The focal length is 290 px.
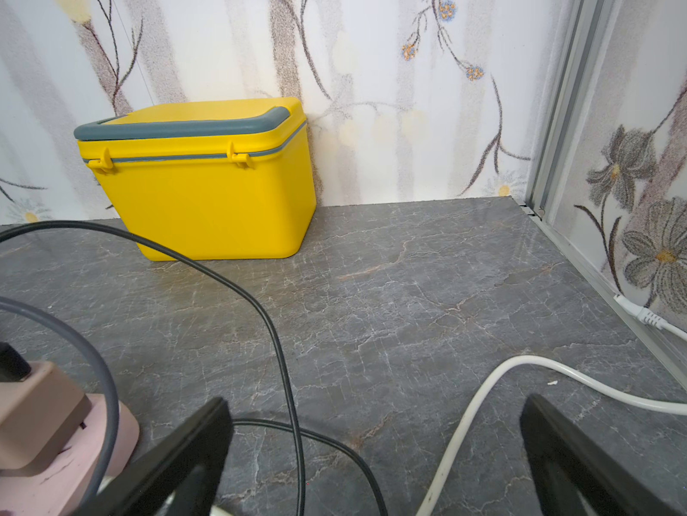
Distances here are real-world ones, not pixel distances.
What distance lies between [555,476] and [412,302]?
22.9 cm

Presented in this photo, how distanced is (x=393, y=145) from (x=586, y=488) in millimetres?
455

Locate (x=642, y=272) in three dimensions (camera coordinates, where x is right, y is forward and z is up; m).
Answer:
(0.331, 0.290, -0.015)

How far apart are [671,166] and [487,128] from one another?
0.23 m

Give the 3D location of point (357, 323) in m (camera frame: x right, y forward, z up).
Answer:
(0.015, 0.283, -0.058)

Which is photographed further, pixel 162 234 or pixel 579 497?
pixel 162 234

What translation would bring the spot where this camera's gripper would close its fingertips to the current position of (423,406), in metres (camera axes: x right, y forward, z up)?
(0.050, 0.115, -0.053)

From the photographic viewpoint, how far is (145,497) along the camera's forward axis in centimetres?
7.1

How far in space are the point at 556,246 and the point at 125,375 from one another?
47.4 cm

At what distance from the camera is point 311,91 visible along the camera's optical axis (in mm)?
435

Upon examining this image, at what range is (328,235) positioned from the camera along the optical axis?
416mm

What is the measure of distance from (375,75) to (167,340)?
0.41 meters

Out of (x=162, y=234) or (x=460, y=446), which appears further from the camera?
(x=162, y=234)

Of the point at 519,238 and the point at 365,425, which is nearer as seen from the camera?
the point at 365,425

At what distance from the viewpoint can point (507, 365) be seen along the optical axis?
0.22 m

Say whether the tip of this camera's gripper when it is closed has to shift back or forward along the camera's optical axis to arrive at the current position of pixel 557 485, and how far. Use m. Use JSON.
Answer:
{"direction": "back", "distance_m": 0.030}

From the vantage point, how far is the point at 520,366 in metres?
0.23

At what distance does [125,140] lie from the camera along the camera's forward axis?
0.32 m

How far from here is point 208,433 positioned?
0.303ft

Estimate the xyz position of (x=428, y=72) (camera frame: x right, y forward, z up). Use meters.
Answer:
(0.125, 0.405, 0.251)

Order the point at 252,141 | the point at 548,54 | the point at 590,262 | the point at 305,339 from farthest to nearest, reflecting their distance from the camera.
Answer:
1. the point at 548,54
2. the point at 590,262
3. the point at 252,141
4. the point at 305,339

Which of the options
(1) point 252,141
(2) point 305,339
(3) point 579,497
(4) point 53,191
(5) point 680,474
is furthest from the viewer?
(4) point 53,191

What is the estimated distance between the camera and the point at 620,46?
312mm

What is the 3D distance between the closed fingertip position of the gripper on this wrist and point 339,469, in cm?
12.1

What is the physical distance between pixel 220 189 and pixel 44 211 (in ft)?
1.57

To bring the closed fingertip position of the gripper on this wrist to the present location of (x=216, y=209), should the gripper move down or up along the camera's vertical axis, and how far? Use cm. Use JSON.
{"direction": "up", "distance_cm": 10.1}

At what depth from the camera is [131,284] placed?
0.38 metres
